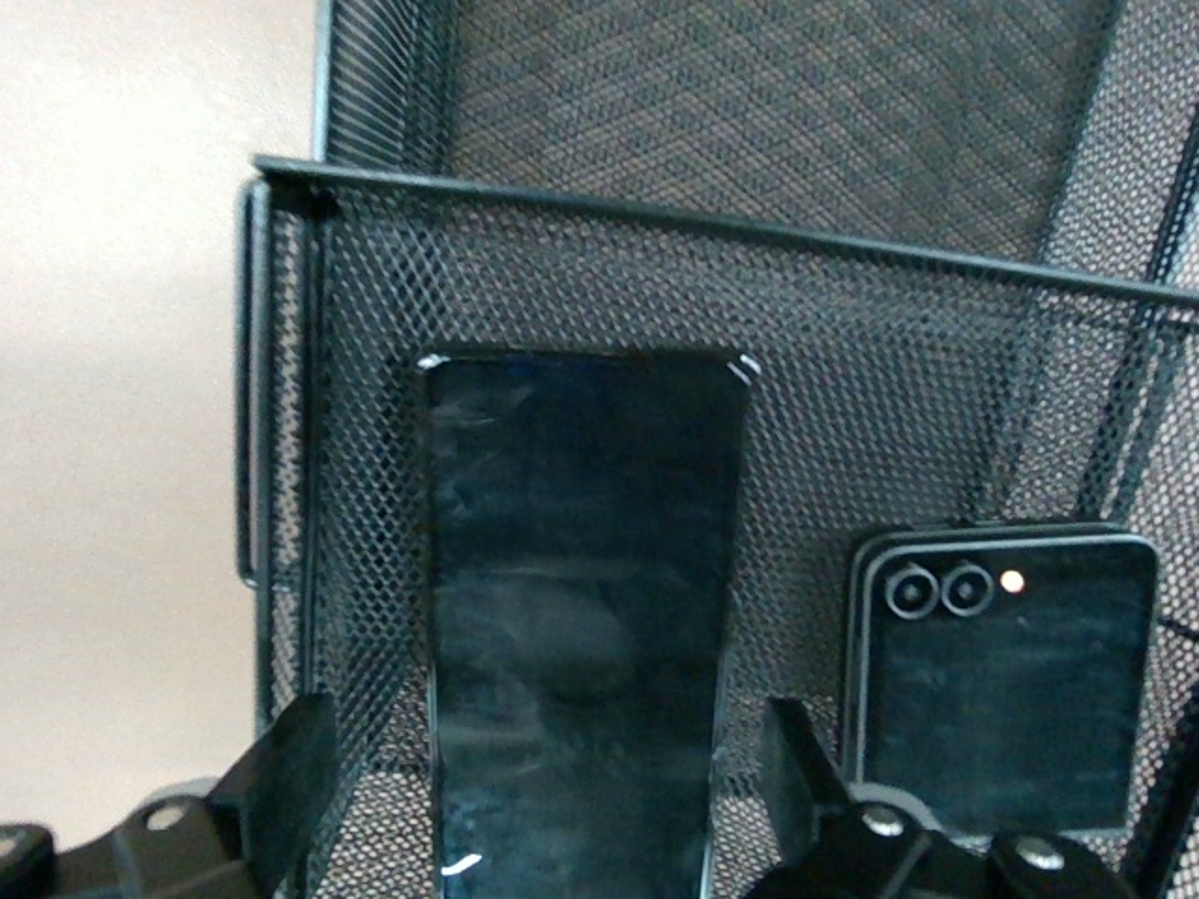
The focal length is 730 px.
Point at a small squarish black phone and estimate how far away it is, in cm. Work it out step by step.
Location: (1005, 684)
Edge pixels: (845, 670), (1142, 693)
Apparent span = sqrt((1142 - 845)^2 + (693 - 670)^2) = 298 px
Actual span: about 7.5 cm
Distance = focal length * actual span / apparent span = 730 * 7.5 / 298 = 18.4 cm
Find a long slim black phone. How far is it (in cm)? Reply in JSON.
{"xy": [583, 635], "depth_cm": 16.6}
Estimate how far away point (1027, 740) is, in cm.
18.0
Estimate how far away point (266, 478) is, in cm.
15.6
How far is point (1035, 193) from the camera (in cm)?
28.5
